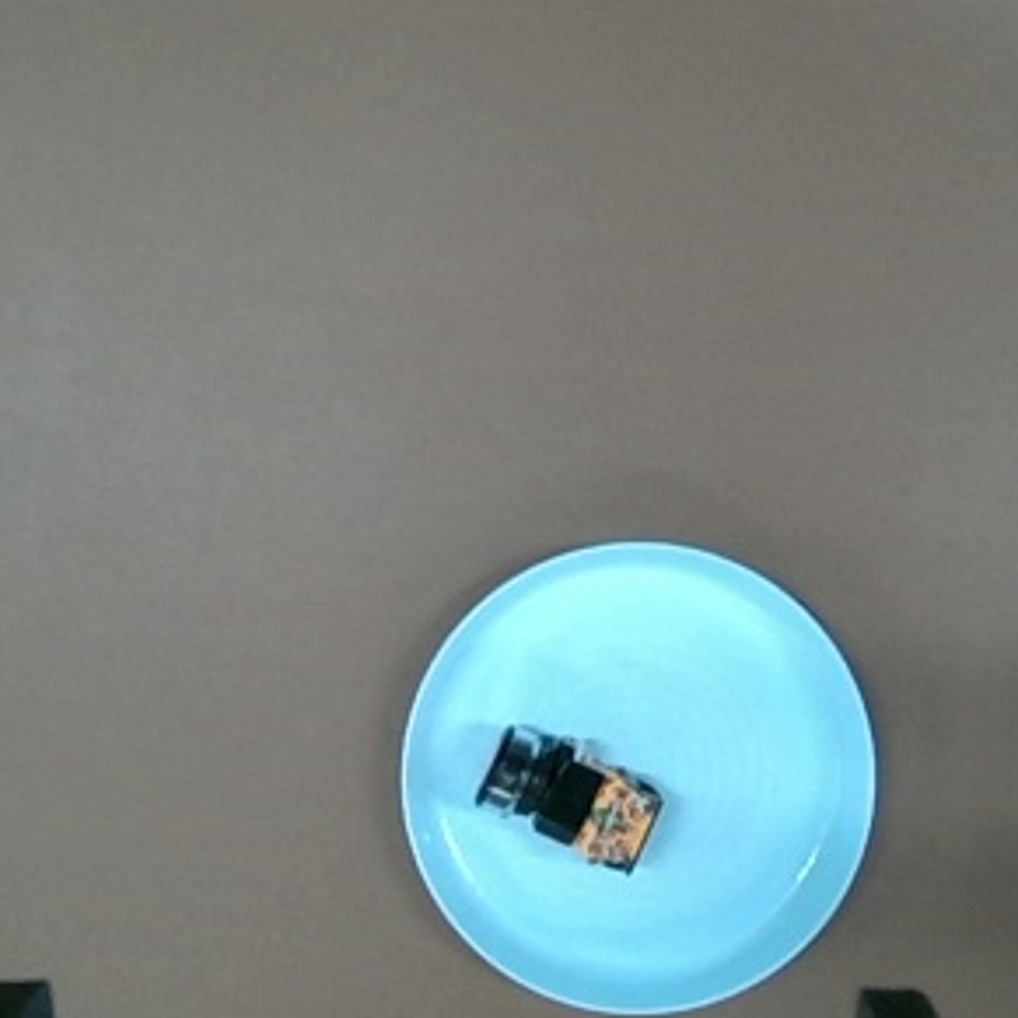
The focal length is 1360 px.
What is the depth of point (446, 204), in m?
0.548
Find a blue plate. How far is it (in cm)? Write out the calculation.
Position in the image: (673, 659)
Edges: (638, 543), (638, 1012)
Apparent size = 1012 − 543 = 469 px
Real size ≈ 18.6 cm
Distance = focal length × real size ÷ apparent size = 1360 × 18.6 ÷ 469 = 53.9 cm
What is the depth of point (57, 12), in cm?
54.8
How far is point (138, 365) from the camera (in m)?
0.549
